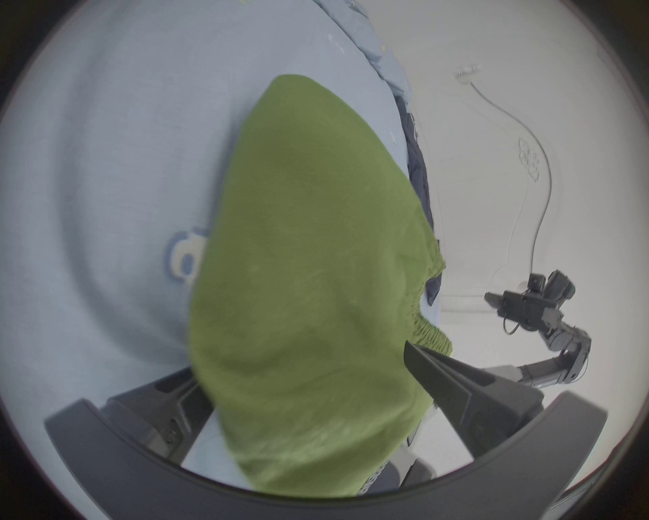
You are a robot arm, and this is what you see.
<question>Tell me the distance from the camera to the surface at (478, 206).
(1) 1.18 m
(2) 0.62 m</question>
<answer>2</answer>
<question>So how far away from us is the surface at (394, 130) in this picture?
(1) 0.26 m
(2) 0.36 m
(3) 0.51 m
(4) 0.18 m</question>
<answer>2</answer>
<question>Find the distance between the surface at (467, 231) and the camera.
(1) 0.66 m
(2) 0.94 m</question>
<answer>1</answer>
<question>Please compute the straight-line distance between the surface at (394, 130) and the surface at (380, 113).
(1) 0.02 m
(2) 0.10 m
(3) 0.21 m
(4) 0.05 m</question>
<answer>2</answer>
<question>Need depth of the surface at (380, 113) from the camera.
(1) 0.13 m
(2) 0.29 m
(3) 0.03 m
(4) 0.06 m</question>
<answer>2</answer>
